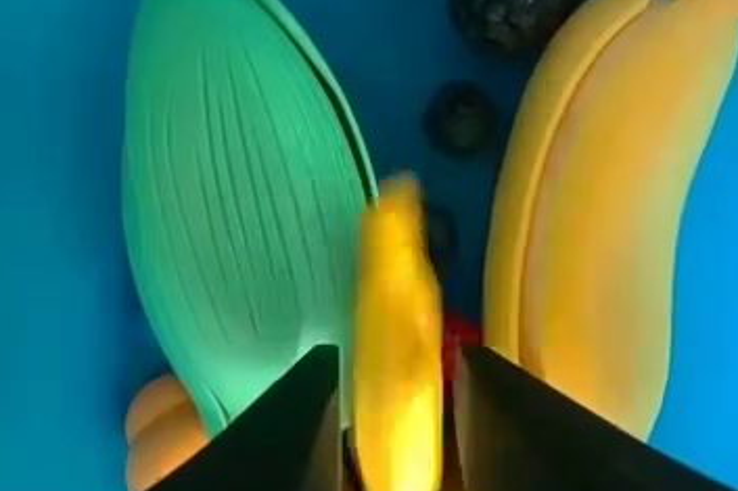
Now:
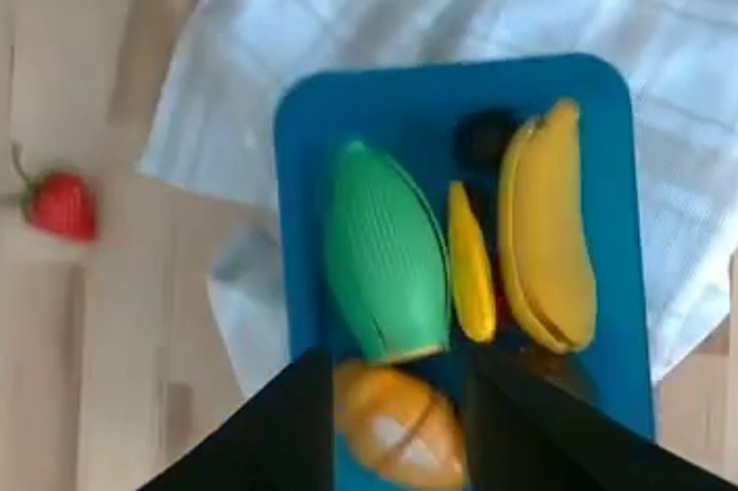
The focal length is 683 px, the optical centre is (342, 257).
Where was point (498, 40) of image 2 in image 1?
out of view
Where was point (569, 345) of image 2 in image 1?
hidden
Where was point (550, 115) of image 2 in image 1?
out of view
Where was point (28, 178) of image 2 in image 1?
out of view
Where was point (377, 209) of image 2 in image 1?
[232, 132]
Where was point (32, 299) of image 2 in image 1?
out of view
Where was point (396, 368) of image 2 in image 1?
hidden
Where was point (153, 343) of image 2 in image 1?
out of view
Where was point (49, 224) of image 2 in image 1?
out of view
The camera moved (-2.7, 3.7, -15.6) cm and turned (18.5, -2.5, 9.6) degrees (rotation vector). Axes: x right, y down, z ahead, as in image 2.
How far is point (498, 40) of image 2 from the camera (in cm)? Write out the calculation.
Same point in image 1: out of view, so can't triangulate
Estimated depth ~ 30.4 cm
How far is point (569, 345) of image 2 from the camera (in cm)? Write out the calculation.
Same point in image 1: hidden, so can't triangulate
Estimated depth ~ 26.4 cm
